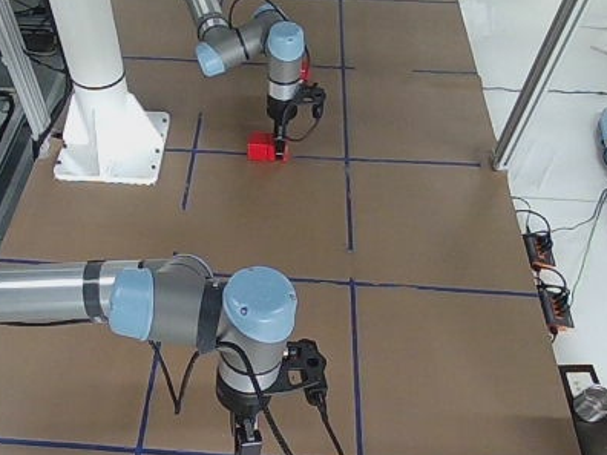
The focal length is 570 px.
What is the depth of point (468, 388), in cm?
109.5
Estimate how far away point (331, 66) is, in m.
1.701
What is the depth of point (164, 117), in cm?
153.7
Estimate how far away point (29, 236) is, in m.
1.312
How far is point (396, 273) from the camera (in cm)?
125.6
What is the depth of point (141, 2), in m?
1.900
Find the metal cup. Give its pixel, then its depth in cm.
(592, 403), 108.7 cm
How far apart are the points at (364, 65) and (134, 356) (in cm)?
115.2
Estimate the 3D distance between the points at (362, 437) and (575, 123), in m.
1.294
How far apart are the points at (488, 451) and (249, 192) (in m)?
0.781
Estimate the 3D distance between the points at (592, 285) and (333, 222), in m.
0.643
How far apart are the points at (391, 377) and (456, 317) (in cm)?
20.9
